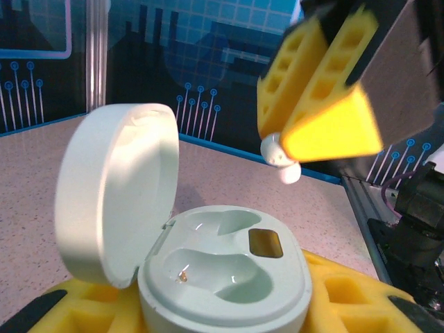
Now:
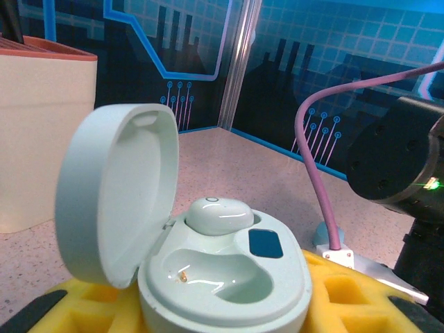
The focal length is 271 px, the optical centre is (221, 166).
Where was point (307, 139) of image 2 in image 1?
[188, 115]
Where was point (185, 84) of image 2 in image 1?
[23, 64]
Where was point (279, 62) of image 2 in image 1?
[144, 32]
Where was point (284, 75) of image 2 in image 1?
[152, 47]
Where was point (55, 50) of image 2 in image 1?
out of view
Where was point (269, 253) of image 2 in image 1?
on the gripper
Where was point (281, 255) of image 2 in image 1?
on the gripper
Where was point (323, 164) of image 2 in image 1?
[208, 139]
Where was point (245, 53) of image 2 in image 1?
[103, 22]
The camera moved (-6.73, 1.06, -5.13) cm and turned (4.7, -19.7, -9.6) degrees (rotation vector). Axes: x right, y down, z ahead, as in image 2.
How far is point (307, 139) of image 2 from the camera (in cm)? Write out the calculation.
Match in image 1: (188, 115)
Lens distortion: small
Without the rotation = (188, 115) rotated by (-4.7, 19.7, 9.6) degrees = (289, 140)
Parallax in x = 289 - 307 = -18 px
Pixels from centre = 289 - 221 = 68 px
Depth = (focal length * move right - pixels from centre * move ahead) / parallax = (271 * (-6.73) - 68 * (-5.13)) / (-18) = (-1823.83 - (-348.84)) / (-18) = -1474.99 / (-18) = 81.9 cm
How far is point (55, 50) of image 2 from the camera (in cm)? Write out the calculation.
Match in image 1: out of view, so can't triangulate
Depth ~ 34.5 cm
